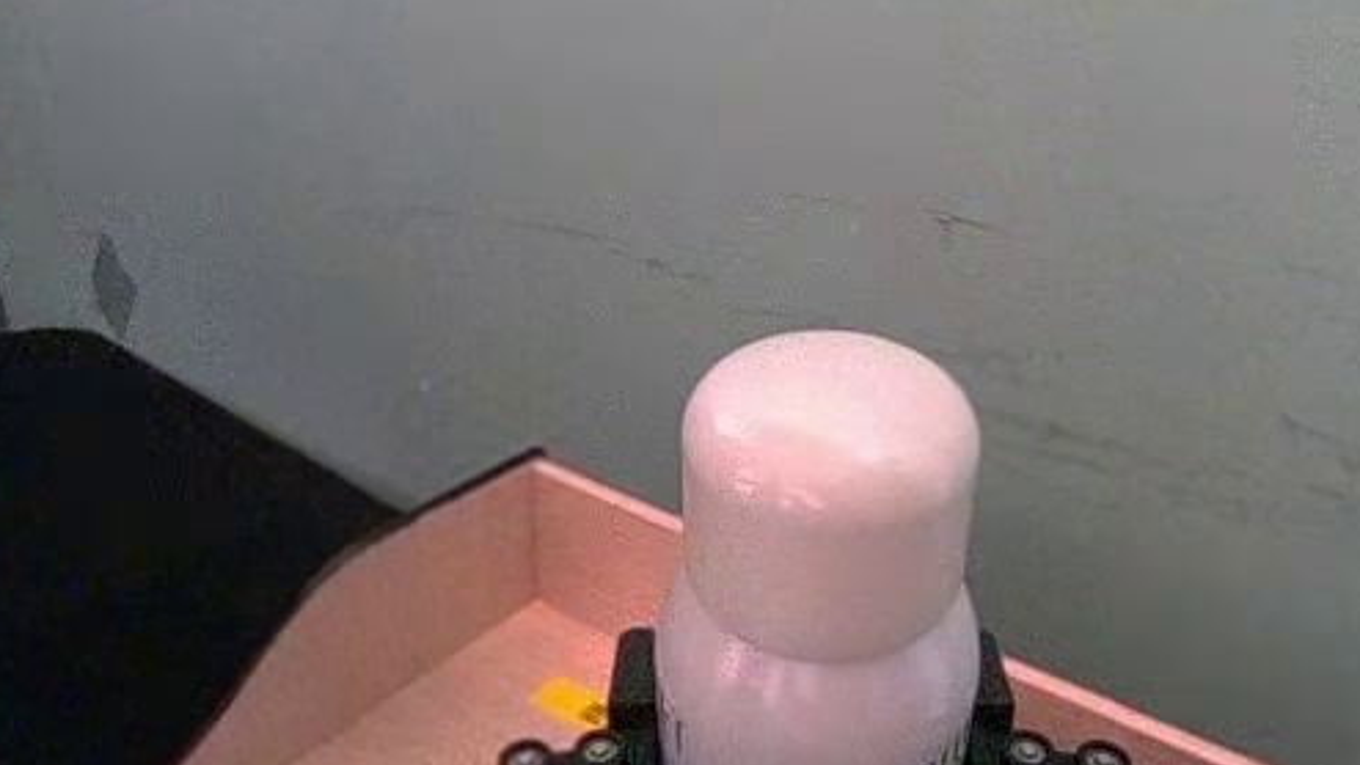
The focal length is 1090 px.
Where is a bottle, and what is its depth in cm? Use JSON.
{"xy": [813, 626], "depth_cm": 11.6}
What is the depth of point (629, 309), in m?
0.433
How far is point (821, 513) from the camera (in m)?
0.110
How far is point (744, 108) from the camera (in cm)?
36.9
